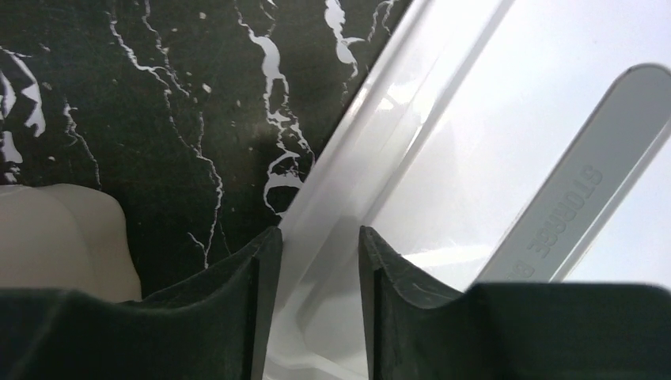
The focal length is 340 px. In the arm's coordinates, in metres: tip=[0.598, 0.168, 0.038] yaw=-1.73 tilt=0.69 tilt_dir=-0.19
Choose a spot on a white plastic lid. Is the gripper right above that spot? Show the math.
White plastic lid: at (506, 119)
Spot straight below the gripper: (318, 225)
Error right in the picture ≈ 0.083 m
Error up in the picture ≈ 0.049 m
Picture right, in the arm's axes = (cos(yaw), sin(yaw)) = (cos(-1.73), sin(-1.73)) = (-0.159, -0.987)
Picture up, in the arm's axes = (-sin(yaw), cos(yaw)) = (0.987, -0.159)
Move = error right · picture right + error up · picture up = 0.083 · (-0.159, -0.987) + 0.049 · (0.987, -0.159) = (0.035, -0.090) m
Target = tip + move = (0.598, 0.168) + (0.035, -0.090) = (0.633, 0.078) m
Distance to move = √(0.035² + (-0.090)²) = 0.097 m
Lined up (within 0.02 m)? 0.097 ≥ 0.02, so no
